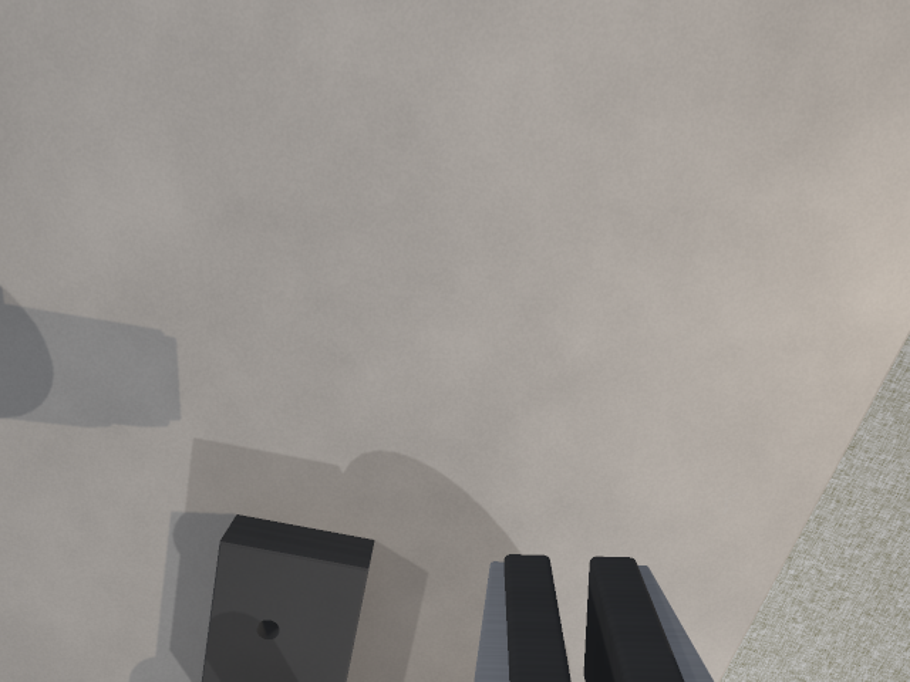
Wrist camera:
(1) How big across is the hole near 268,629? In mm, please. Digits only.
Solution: 6
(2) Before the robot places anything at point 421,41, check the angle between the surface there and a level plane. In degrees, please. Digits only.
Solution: 0
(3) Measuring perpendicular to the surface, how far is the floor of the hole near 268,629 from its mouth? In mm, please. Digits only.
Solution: 6
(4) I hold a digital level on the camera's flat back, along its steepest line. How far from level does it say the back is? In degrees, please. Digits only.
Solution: 15
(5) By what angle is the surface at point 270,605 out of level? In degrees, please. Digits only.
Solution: 0
